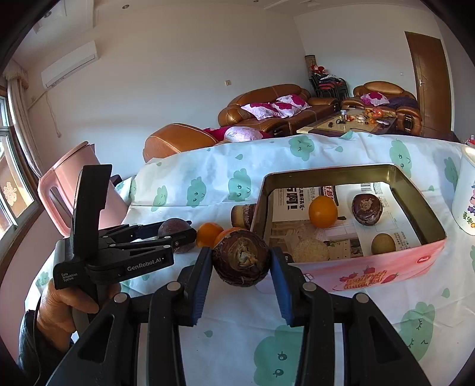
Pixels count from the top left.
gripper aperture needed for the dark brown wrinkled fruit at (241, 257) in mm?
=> To fit around the dark brown wrinkled fruit at (241, 257), the fingers should spread 36 mm.
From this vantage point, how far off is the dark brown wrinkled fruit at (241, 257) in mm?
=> The estimated depth of the dark brown wrinkled fruit at (241, 257) from the camera is 106 mm.
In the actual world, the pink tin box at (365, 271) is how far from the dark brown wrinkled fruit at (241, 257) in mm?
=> The 3D distance between the pink tin box at (365, 271) and the dark brown wrinkled fruit at (241, 257) comes to 102 mm.
